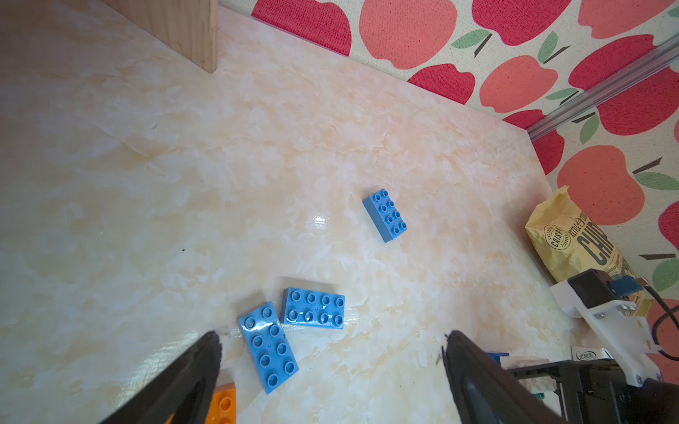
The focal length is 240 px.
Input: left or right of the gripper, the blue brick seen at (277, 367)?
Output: Left
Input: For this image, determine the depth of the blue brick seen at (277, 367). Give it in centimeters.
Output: 21.0cm
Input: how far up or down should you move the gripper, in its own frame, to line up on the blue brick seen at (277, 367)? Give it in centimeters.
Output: Down by 12.5cm
